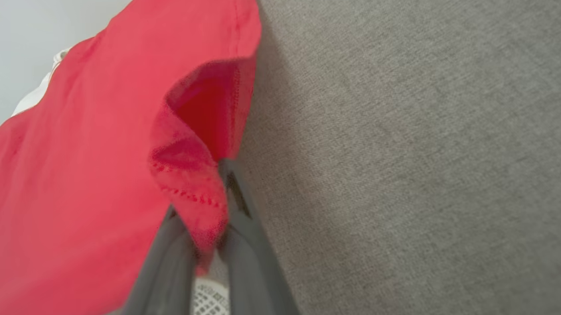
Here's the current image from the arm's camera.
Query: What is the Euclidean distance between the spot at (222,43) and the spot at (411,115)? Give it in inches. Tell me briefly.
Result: Best guess: 4.1 in.
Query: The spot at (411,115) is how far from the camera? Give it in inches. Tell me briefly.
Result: 5.1 in from the camera.
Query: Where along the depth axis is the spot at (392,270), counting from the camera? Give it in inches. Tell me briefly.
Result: 4.7 in from the camera.
